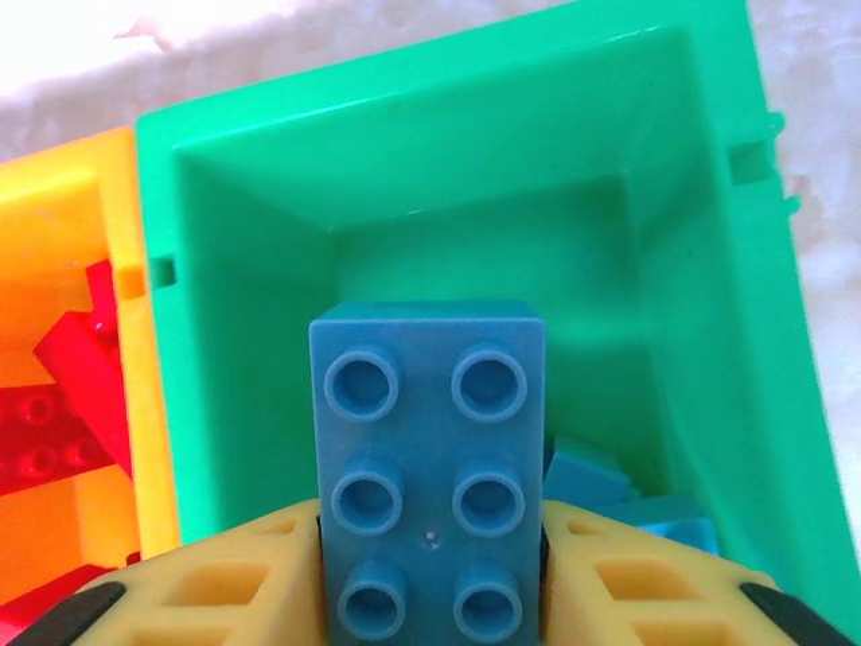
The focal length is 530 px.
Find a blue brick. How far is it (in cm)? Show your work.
Pixel: (428, 458)
Edge pixels: (318, 474), (542, 474)
Size in pixels = 542 - 318 = 224 px
Actual size ≈ 3.1 cm
Distance from the camera = focal length × actual size / size in pixels = 530 × 3.1 / 224 = 7.3 cm
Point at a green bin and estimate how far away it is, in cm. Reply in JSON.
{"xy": [404, 146], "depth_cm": 12.0}
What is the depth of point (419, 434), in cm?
7.1
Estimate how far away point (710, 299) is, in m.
0.099
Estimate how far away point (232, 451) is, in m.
0.112
